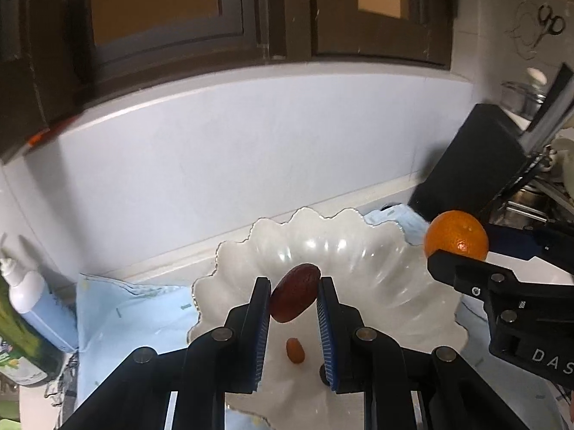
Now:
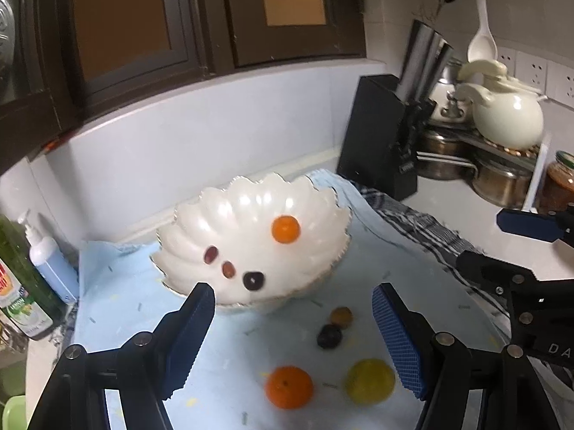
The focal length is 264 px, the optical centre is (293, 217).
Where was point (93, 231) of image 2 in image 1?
[94, 263]
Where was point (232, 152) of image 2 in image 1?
[299, 173]
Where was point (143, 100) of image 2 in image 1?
[177, 81]
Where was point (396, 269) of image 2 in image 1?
[487, 354]
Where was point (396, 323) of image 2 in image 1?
on the gripper
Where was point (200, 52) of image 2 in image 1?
[261, 26]
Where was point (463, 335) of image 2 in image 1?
[534, 425]
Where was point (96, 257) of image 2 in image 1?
[100, 296]
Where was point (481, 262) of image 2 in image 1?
on the gripper
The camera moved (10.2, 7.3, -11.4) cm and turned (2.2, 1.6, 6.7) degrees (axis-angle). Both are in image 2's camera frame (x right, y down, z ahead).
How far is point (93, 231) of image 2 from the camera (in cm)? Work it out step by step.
In image 1: (94, 263)
Lens distortion: too large to triangulate
Estimated depth ≈ 36.7 cm
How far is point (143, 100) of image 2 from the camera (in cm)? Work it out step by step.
In image 1: (177, 81)
Lens distortion: too large to triangulate
Estimated depth ≈ 36.4 cm
